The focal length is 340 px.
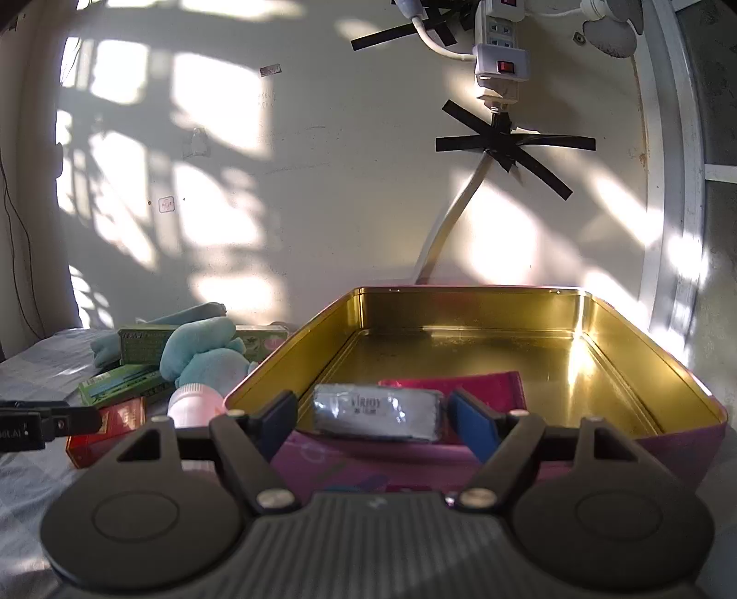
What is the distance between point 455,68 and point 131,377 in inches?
21.36

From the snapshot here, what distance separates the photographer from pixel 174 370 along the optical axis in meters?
0.286

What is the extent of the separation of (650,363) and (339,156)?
16.65 inches

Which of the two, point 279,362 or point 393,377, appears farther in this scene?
point 393,377

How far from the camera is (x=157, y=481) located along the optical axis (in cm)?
5.3

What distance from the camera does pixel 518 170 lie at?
1.311ft

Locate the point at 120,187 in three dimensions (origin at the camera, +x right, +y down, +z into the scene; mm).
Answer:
(-449, -228, 442)

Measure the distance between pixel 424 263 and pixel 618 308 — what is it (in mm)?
325

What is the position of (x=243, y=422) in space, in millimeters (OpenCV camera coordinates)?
(-39, 31, 92)

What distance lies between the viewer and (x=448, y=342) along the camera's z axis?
41.5cm

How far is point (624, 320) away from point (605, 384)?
0.068 meters

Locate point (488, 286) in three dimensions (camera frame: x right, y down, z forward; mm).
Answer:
(137, -38, 412)

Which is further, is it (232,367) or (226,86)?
(226,86)

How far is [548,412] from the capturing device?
0.265 m

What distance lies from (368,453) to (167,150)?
535mm

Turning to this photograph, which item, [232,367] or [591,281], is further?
[591,281]

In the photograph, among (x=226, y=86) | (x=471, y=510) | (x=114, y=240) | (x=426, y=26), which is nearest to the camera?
(x=471, y=510)

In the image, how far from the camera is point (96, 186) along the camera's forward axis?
17.40 inches

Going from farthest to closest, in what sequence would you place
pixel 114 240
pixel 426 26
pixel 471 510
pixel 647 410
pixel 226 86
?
1. pixel 114 240
2. pixel 226 86
3. pixel 426 26
4. pixel 647 410
5. pixel 471 510

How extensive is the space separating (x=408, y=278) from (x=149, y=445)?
1.366 ft

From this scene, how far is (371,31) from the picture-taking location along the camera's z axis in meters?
0.345

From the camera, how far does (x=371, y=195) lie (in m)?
0.430

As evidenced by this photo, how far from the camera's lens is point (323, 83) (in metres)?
0.378
